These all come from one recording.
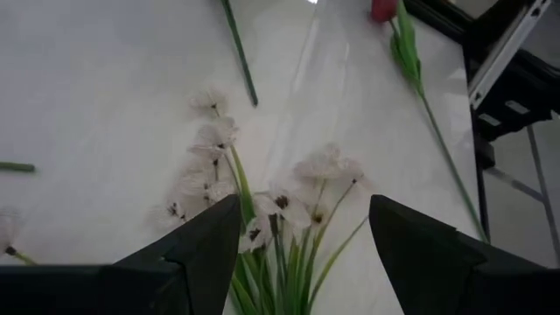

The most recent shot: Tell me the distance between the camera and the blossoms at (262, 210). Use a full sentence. The camera sees the blossoms at (262, 210) at a depth of 19.8 cm.
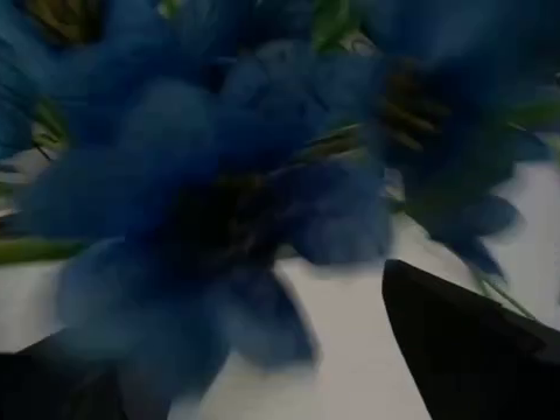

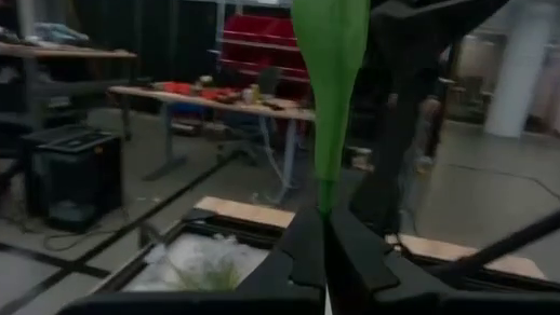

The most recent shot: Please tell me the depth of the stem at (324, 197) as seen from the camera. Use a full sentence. In camera coordinates, the stem at (324, 197) has a depth of 9.8 cm.
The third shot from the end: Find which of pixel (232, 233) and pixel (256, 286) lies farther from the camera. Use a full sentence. Between pixel (232, 233) and pixel (256, 286), the greater distance from the camera belongs to pixel (256, 286).
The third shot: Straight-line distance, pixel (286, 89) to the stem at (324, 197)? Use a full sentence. The actual distance between pixel (286, 89) and the stem at (324, 197) is close to 372.5 cm.
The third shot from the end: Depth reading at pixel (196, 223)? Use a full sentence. Pixel (196, 223) is at a depth of 7.8 cm.
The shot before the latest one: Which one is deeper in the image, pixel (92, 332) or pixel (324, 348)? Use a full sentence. Of the pair pixel (324, 348) and pixel (92, 332), the one farther out is pixel (324, 348).
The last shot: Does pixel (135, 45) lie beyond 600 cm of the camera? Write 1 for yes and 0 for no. 0
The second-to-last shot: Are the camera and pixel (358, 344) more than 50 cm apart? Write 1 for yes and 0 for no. 0
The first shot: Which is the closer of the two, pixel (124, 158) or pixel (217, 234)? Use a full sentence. Of pixel (124, 158) and pixel (217, 234), nearest the camera position is pixel (217, 234).
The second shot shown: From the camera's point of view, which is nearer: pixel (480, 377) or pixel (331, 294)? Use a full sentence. Out of pixel (480, 377) and pixel (331, 294), closest to the camera is pixel (480, 377).
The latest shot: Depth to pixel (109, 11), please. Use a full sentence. The distance between the lens and pixel (109, 11) is 442.0 cm.
